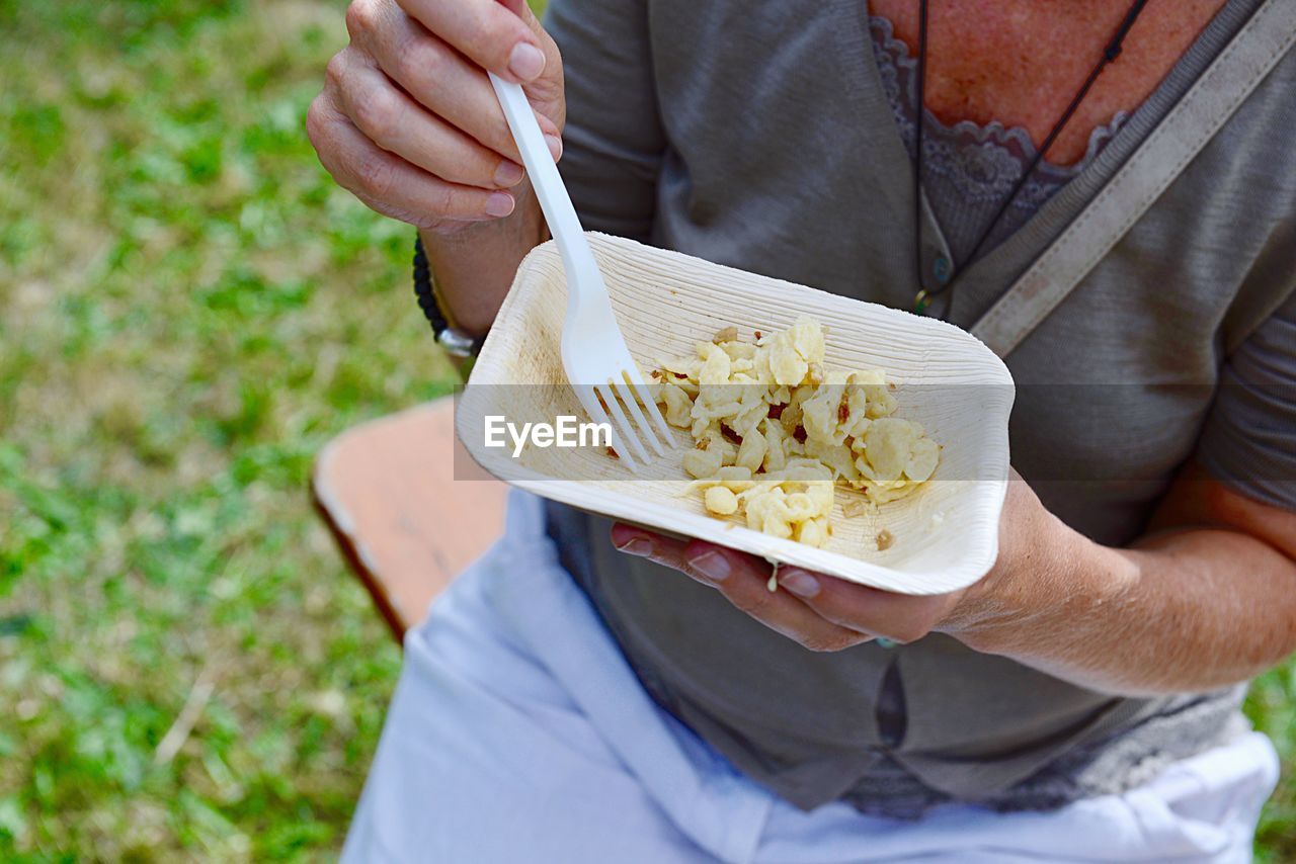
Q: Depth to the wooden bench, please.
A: 97.8 centimetres.
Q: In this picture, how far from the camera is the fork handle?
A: 62.1 centimetres.
